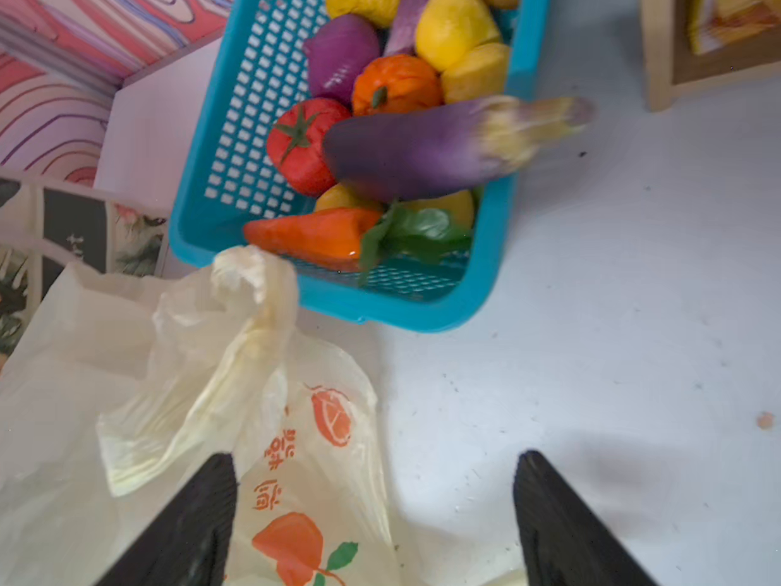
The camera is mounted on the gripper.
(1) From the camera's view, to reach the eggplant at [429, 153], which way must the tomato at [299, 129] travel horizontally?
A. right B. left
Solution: A.
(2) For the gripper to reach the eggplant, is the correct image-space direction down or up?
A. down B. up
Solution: B.
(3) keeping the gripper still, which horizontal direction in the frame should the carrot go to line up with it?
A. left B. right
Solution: B.
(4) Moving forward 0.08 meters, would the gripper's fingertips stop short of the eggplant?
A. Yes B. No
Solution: A.
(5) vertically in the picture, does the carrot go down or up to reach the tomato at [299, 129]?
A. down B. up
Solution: B.
